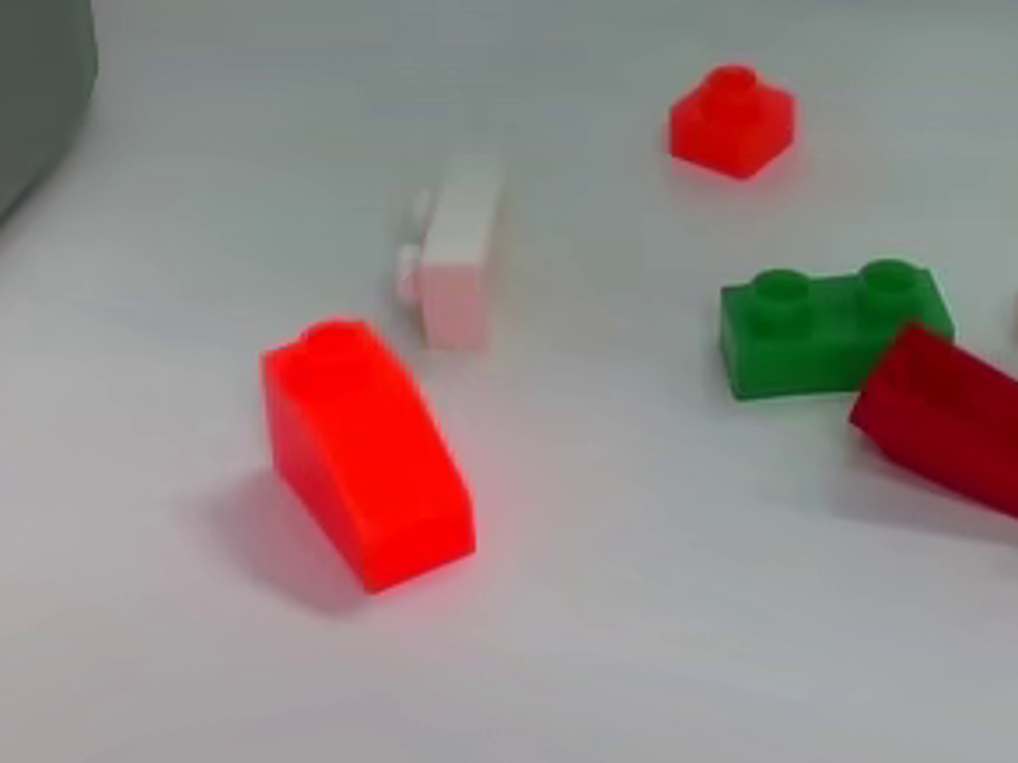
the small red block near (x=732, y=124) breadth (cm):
2.1
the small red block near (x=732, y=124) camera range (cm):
35.5
